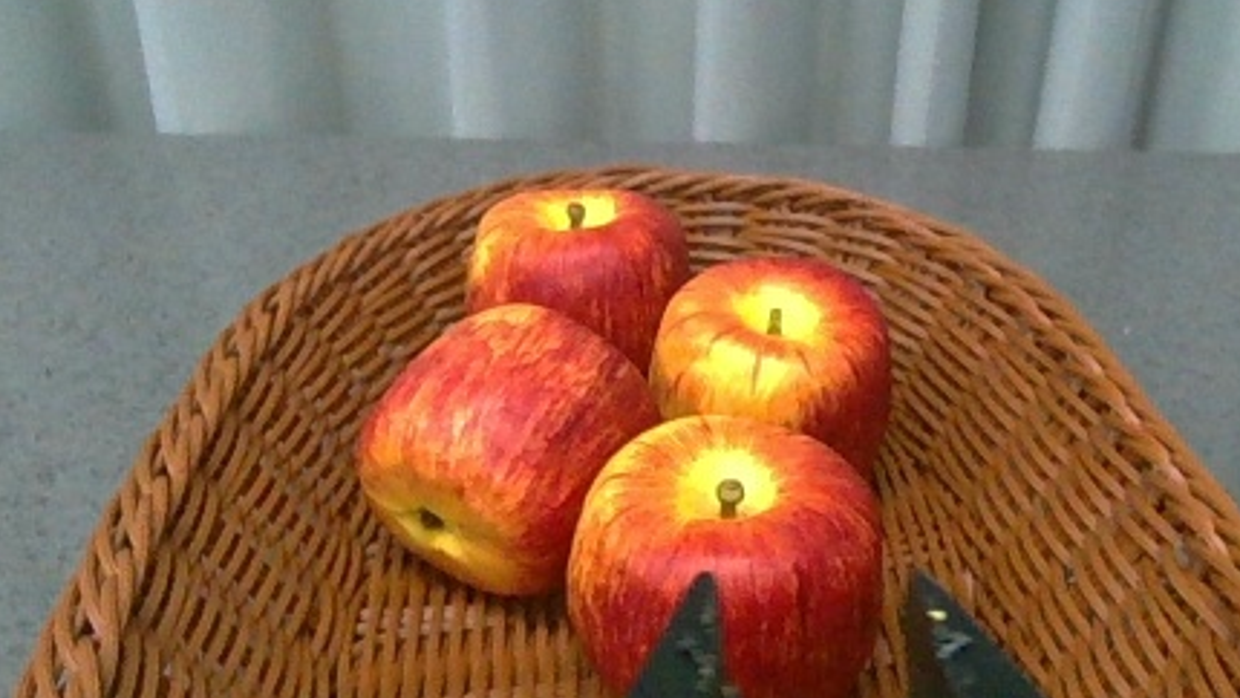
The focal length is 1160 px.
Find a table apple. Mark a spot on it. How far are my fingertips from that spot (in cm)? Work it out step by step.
Where the fingertips would meet: pixel (801, 555), depth ≈ 10.2 cm
Table apple: pixel (491, 431), depth ≈ 26.5 cm
Ahead = object depth − fingertip depth = 26.5 − 10.2 = 16.3 cm
Right of the fingertips ≈ -5.5 cm
Down from the fingertips ≈ 0.1 cm
Total distance = √(ahead² + right² + down²) = √(16.3² + (-5.5)² + 0.1²) = 17.2 cm
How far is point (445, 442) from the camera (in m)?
0.266
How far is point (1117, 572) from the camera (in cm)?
26.1
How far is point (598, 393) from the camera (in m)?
0.279
